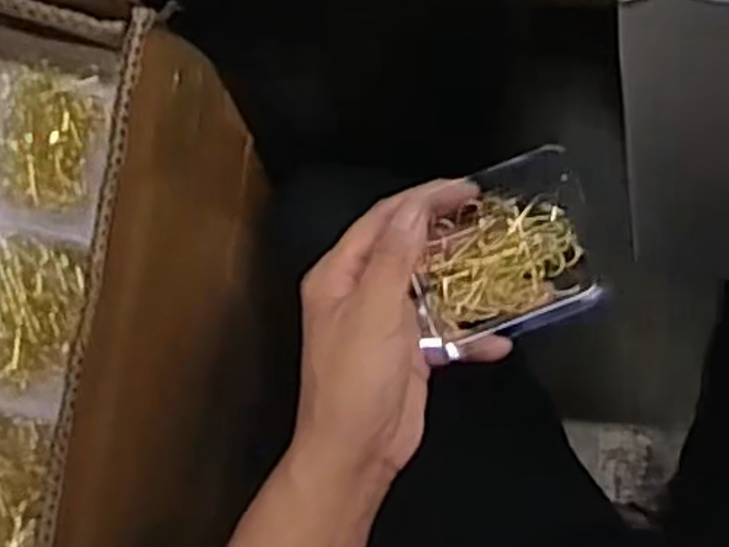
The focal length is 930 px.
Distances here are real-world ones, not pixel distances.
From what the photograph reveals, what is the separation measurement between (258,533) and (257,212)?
0.24 metres

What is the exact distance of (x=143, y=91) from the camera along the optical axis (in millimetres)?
432

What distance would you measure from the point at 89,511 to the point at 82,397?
59 millimetres

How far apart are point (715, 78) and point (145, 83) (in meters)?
0.26

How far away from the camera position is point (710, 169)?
432 mm

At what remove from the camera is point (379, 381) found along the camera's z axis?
0.39 metres

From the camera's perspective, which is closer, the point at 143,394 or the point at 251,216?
the point at 143,394

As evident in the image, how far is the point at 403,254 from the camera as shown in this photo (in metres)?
0.40

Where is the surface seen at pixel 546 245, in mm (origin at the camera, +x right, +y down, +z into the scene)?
(83, -13, 416)

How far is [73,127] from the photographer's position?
0.46 metres

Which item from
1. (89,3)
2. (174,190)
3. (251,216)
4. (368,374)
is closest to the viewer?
(368,374)

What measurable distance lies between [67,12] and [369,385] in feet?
0.70

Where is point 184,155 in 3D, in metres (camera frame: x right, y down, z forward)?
(-0.087, -0.059, 0.477)

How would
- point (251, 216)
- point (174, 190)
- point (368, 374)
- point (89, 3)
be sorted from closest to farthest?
point (368, 374) < point (89, 3) < point (174, 190) < point (251, 216)

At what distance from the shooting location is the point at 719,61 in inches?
15.45

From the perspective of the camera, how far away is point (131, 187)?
436 millimetres

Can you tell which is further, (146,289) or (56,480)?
(146,289)

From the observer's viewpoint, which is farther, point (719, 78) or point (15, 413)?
point (15, 413)

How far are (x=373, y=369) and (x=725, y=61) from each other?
20.4 cm

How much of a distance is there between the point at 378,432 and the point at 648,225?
0.596 feet

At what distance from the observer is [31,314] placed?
455 millimetres

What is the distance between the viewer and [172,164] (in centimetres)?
46.6

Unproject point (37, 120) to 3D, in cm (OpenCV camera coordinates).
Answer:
(-15.1, -7.2, 46.1)
